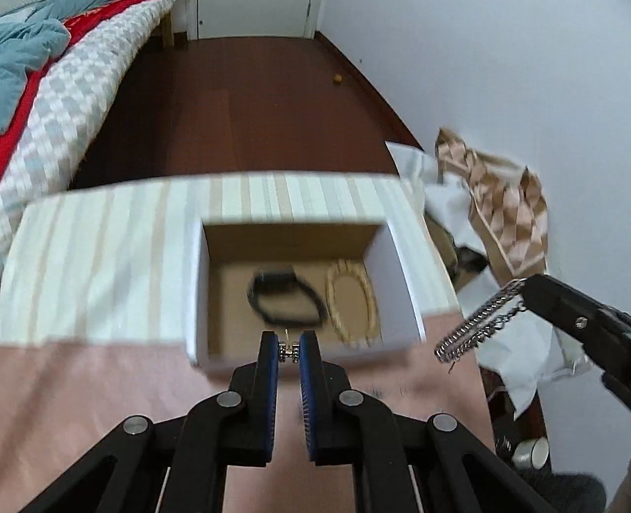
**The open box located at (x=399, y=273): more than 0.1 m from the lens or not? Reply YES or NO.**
YES

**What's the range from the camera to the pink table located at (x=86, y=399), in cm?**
19.7 cm

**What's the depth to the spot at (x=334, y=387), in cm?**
8.8 cm

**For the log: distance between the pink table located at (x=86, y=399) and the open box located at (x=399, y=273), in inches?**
12.4 in

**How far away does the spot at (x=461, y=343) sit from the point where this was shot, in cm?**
15.4 cm

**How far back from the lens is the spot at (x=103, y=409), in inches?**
7.8 in

